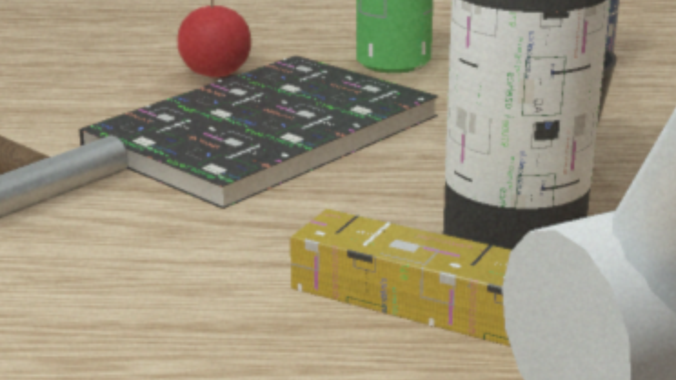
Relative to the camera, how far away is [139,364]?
607 millimetres

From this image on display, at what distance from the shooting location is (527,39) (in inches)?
25.30

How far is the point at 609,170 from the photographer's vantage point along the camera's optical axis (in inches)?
32.79

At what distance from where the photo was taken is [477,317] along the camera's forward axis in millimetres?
623

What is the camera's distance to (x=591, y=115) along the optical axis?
67.9cm

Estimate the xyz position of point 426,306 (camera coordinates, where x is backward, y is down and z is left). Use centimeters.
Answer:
(-63.7, 6.3, -4.8)

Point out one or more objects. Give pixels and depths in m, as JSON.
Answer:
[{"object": "book", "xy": [262, 128], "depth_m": 0.865}, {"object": "jar", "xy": [395, 8], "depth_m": 0.996}]

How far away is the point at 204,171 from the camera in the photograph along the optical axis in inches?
31.20

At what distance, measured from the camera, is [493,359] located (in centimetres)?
61.0

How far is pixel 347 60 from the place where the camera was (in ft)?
3.474

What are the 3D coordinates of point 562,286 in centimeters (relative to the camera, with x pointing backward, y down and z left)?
(-35.2, 2.9, -6.7)
